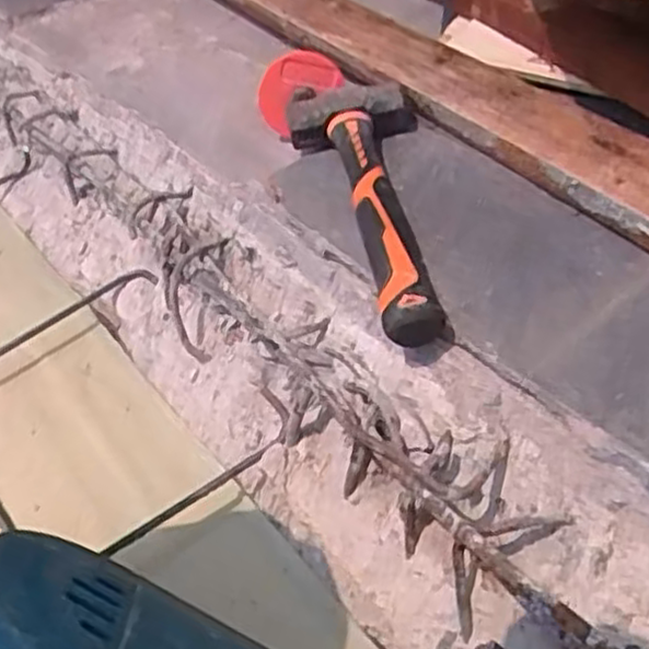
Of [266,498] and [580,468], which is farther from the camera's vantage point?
[266,498]

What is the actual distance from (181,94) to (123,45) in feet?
0.444

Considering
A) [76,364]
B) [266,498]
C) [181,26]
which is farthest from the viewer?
[181,26]

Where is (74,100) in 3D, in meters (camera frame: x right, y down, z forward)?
(-0.279, -0.251, 0.861)

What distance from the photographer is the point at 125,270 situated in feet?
2.532

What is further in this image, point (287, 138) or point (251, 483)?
point (287, 138)

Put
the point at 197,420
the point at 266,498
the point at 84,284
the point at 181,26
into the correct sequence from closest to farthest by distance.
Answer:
the point at 266,498
the point at 197,420
the point at 84,284
the point at 181,26

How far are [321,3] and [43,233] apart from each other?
15.31 inches

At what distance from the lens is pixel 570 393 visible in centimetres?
44.6

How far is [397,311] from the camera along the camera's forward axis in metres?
0.480

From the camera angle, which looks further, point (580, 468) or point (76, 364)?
point (76, 364)

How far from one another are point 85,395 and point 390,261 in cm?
33.0

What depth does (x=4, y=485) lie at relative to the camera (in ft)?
2.132

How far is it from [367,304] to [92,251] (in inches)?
14.73

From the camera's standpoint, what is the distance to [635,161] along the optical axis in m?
0.511

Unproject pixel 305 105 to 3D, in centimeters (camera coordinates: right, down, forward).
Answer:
(-1.6, -18.3, 64.1)

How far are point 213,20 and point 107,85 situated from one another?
0.542 feet

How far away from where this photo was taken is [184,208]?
0.722 m

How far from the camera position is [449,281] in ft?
1.739

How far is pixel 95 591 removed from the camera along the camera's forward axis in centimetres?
20.5

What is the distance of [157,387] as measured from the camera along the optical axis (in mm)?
686

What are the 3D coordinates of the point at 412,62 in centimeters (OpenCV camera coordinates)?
(7.6, -22.8, 66.4)

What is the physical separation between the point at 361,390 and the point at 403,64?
1.027ft
